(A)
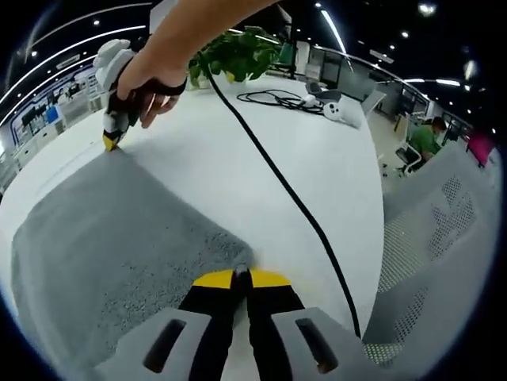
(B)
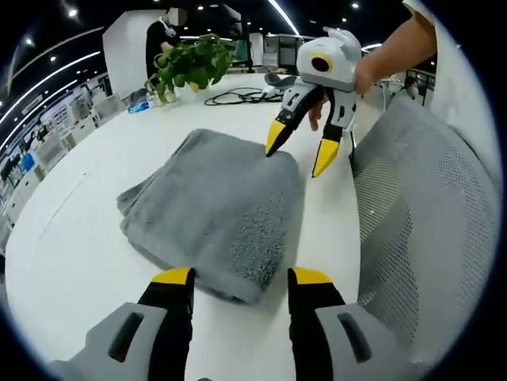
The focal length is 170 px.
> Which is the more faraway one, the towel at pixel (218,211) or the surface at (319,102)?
the surface at (319,102)
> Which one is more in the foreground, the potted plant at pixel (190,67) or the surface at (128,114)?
the potted plant at pixel (190,67)
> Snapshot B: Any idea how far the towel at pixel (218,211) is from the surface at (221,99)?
~59.9 cm
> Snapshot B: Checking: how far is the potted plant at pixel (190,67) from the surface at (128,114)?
~52.6 cm
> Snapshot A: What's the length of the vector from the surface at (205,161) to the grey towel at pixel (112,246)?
~16.6 cm
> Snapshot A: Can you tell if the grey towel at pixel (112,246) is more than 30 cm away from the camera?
no
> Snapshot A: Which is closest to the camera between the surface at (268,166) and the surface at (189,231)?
the surface at (189,231)
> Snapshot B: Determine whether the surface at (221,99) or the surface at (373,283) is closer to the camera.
the surface at (373,283)
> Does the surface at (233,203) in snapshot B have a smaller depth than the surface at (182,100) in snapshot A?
yes
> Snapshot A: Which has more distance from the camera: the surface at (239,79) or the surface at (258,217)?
the surface at (239,79)
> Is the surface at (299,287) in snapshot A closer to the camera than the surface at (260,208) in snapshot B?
yes
